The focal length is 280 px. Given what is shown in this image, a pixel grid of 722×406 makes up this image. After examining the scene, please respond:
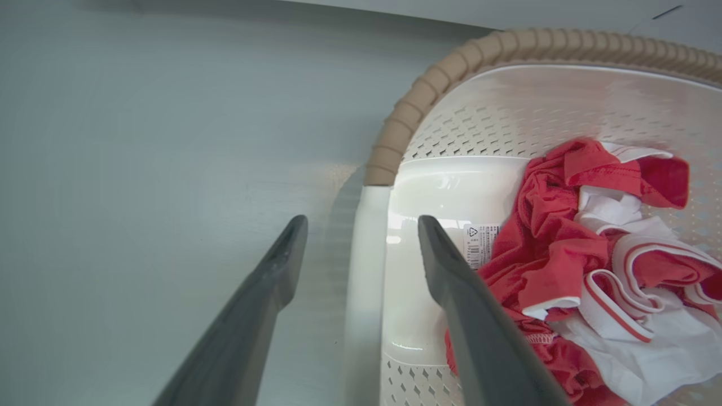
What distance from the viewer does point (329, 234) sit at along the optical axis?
0.258m

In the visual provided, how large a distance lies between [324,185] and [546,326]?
20.8 centimetres

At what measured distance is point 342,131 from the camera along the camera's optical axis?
256 millimetres

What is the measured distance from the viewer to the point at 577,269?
0.552ft

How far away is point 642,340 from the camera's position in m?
0.155

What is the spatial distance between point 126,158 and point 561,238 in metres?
0.359

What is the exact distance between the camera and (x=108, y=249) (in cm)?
23.1

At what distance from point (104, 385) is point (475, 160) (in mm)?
393

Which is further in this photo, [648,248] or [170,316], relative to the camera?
[170,316]

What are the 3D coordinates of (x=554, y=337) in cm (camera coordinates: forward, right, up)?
(18.6, 13.3, -8.4)

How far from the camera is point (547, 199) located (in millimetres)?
221

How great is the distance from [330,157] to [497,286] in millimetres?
182

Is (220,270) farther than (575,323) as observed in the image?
Yes

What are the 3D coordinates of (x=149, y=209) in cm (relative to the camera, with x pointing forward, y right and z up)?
(23.5, -18.6, 0.6)

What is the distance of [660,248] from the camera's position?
0.560 feet

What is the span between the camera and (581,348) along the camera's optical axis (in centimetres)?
17.6

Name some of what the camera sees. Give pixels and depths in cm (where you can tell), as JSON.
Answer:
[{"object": "laundry basket", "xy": [395, 135]}, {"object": "sticker", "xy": [480, 243], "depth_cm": 25.9}]
